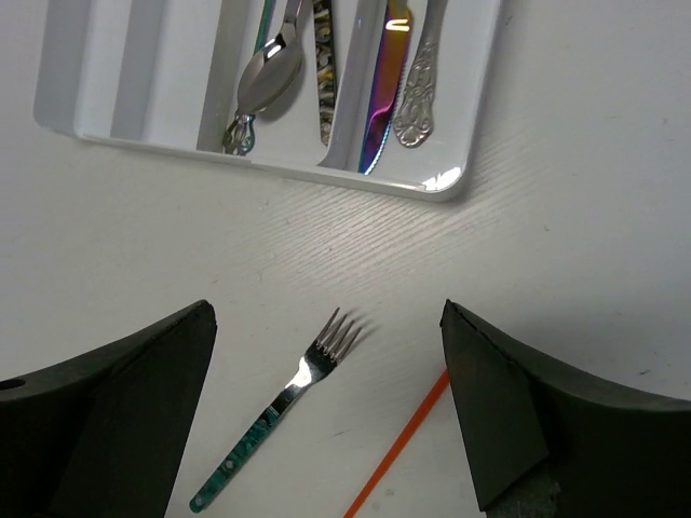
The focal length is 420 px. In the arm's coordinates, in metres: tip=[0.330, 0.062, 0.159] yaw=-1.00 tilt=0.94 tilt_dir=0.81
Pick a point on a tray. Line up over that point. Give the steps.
Tray: at (140, 75)
Where the gripper would land: (405, 293)
Offset right in the picture ≈ -0.210 m
Offset up in the picture ≈ 0.172 m
Picture right, in the arm's axes = (cos(yaw), sin(yaw)) = (cos(-1.00), sin(-1.00)) = (0.540, -0.841)
Picture up, in the arm's axes = (-sin(yaw), cos(yaw)) = (0.841, 0.540)
Move = offset right × picture right + offset up × picture up = -0.210 × (0.540, -0.841) + 0.172 × (0.841, 0.540) = (0.031, 0.269) m
Target = tip + move = (0.330, 0.062) + (0.031, 0.269) = (0.361, 0.331) m
Length of the move = √(0.031² + 0.269²) = 0.271 m
Lined up already (within 0.02 m)? 0.271 ≥ 0.02, so no
